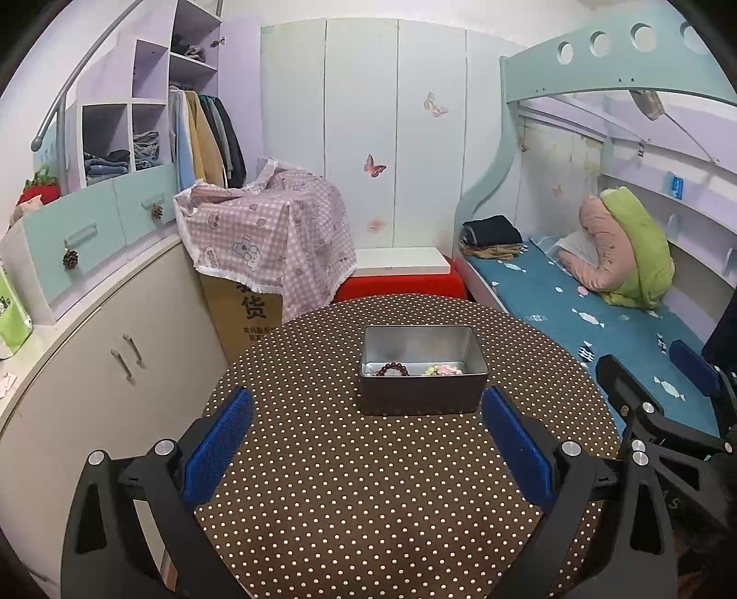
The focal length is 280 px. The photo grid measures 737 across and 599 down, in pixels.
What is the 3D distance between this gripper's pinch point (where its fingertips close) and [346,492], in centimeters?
19.0

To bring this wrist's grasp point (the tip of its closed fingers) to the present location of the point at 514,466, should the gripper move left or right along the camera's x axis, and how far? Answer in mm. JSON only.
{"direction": "right", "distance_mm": 50}

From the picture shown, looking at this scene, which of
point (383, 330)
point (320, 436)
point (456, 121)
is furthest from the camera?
point (456, 121)

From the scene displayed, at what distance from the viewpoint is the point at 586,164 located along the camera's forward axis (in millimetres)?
1385

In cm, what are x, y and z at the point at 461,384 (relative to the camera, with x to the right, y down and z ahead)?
(10.1, 8.3, 29.6)

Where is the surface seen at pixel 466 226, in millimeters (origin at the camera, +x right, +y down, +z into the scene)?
(545, -465, 1504)

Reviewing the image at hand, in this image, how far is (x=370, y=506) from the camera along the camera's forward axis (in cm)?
23.1

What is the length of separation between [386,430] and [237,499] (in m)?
0.19

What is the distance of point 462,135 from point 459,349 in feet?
4.99

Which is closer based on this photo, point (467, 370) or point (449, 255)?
point (467, 370)

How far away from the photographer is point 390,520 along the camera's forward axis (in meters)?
0.22

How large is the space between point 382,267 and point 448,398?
4.026 feet

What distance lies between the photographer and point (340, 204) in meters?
1.46

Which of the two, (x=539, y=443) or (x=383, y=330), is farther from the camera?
(x=383, y=330)

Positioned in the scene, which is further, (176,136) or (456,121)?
(456,121)

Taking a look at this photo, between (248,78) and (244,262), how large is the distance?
114.6cm

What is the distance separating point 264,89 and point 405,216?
1.17 m

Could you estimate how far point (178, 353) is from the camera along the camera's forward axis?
0.85m

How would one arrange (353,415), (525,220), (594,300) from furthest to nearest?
(525,220) > (594,300) > (353,415)

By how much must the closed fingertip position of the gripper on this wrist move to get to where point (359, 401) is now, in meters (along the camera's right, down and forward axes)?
(-0.014, 0.084, 0.223)

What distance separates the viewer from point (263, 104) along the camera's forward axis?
1234 mm

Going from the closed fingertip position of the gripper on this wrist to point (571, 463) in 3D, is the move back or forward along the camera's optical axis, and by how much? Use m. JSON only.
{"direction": "back", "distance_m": 0.073}

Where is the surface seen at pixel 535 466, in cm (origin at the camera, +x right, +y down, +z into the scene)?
(5.0, 4.7, 6.6)

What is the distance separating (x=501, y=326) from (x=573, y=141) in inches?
71.89

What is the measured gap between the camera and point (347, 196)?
157.7 cm

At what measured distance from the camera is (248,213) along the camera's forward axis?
2.860 feet

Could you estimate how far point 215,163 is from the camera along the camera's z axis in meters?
1.05
